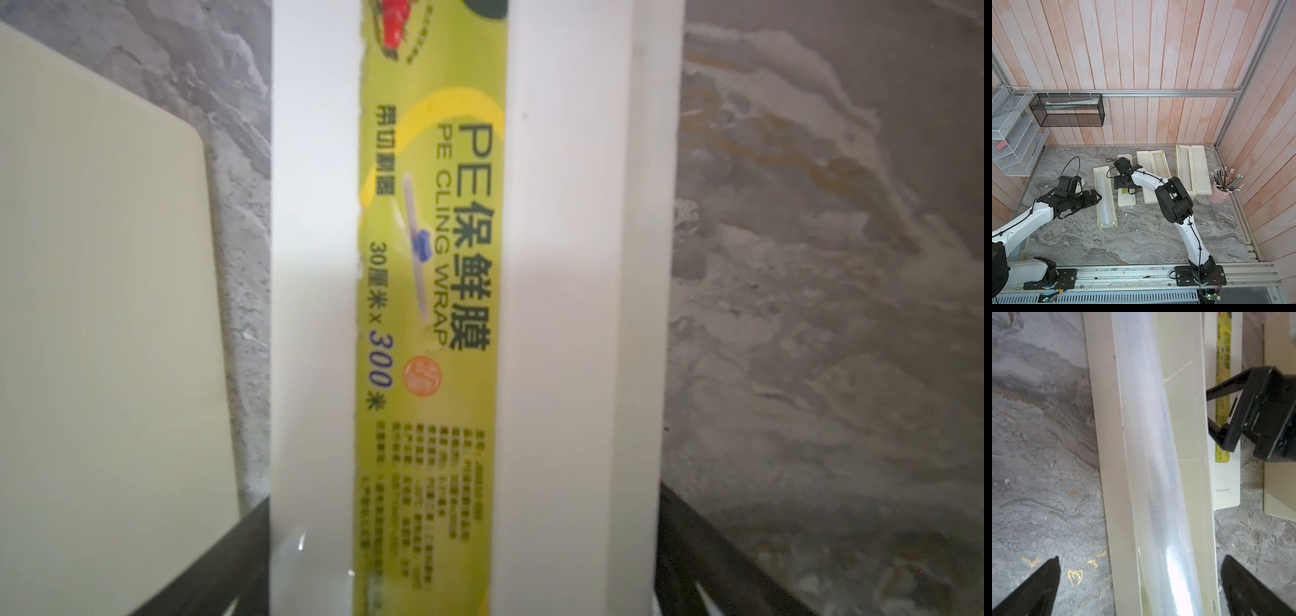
Query: how far away is the yellow-green label at x=430, y=268 from the camera in this shot
Result: 6.5cm
Query: The spot at pixel x=485, y=226 — depth?
Result: 6.4cm
Query: Judge whether the spot at pixel x=438, y=429 lies more than 5cm away from the camera.
Result: yes
Query: distance camera the spot at pixel x=862, y=286
Result: 8.9cm
Query: Let me know the depth of the spot at pixel x=389, y=246.
Result: 6.6cm
Query: I'd like the distance from the camera to the spot at pixel x=835, y=537.
Result: 9.2cm
Query: Find the distance between the spot at pixel x=862, y=286 and the yellow-green label at x=430, y=268.
Result: 11.1cm
